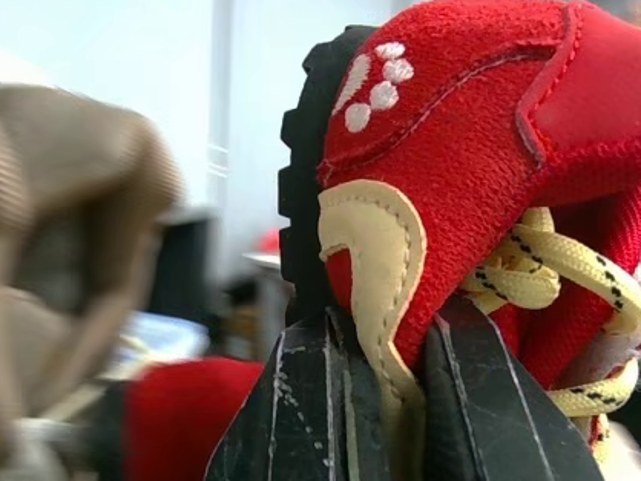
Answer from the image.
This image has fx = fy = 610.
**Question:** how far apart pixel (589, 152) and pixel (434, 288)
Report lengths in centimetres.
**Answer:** 2.7 cm.

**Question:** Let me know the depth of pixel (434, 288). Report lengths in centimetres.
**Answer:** 7.7 cm.

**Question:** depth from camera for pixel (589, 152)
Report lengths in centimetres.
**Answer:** 7.9 cm.

